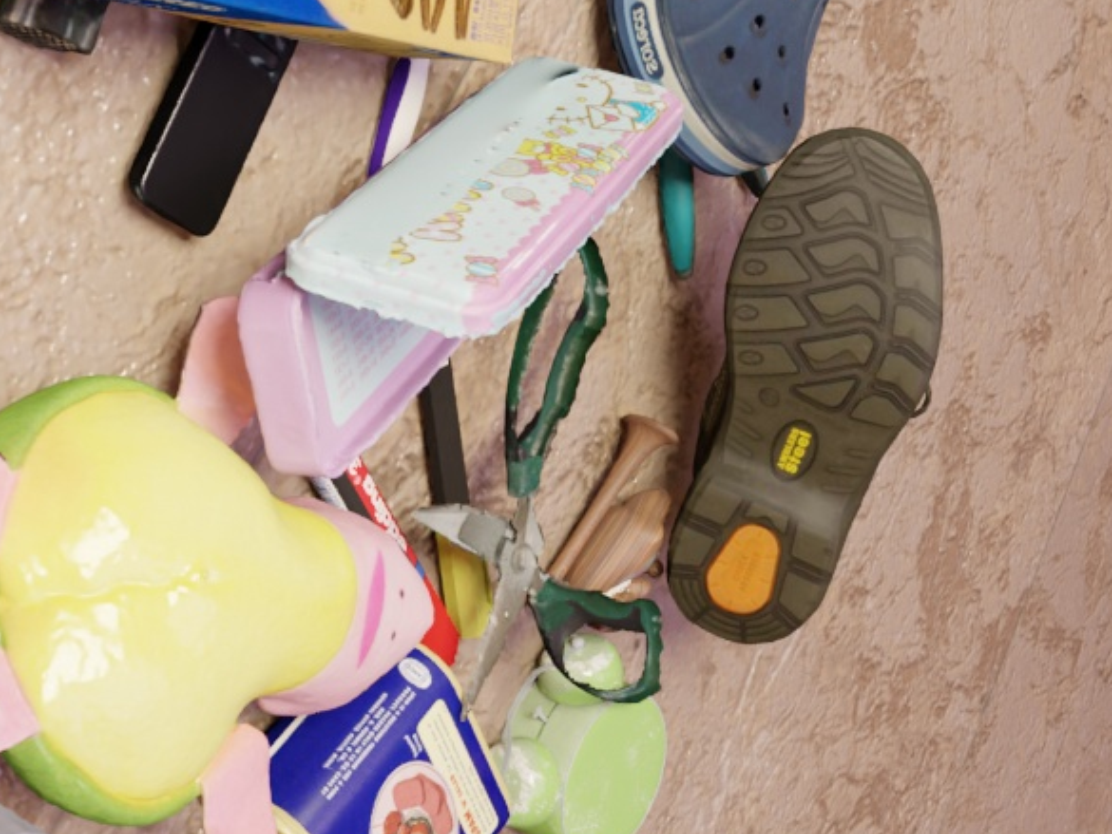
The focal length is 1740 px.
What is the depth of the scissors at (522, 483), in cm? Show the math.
Opposite edges: (580, 248), (647, 701)
True size across the line of sight: about 19.1 cm
Size in the image = sqrt((647 - 580)^2 + (701 - 248)^2) = 458 px
Depth = focal length * true size / size in the image = 1740 * 19.1 / 458 = 72.6 cm
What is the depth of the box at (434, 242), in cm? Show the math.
Opposite edges: (268, 464), (678, 96)
True size across the line of sight: about 19.4 cm
Size in the image = sqrt((678 - 268)^2 + (464 - 96)^2) = 551 px
Depth = focal length * true size / size in the image = 1740 * 19.4 / 551 = 61.3 cm
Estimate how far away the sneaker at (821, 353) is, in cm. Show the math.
Opposite edges: (874, 131), (759, 643)
True size across the line of sight: about 24.5 cm
Size in the image = sqrt((874 - 759)^2 + (643 - 131)^2) = 525 px
Depth = focal length * true size / size in the image = 1740 * 24.5 / 525 = 81.2 cm
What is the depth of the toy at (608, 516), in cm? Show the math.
Opposite edges: (672, 427), (588, 589)
True size across the line of sight: about 8.4 cm
Size in the image = sqrt((672 - 588)^2 + (589 - 427)^2) = 182 px
Depth = focal length * true size / size in the image = 1740 * 8.4 / 182 = 80.3 cm
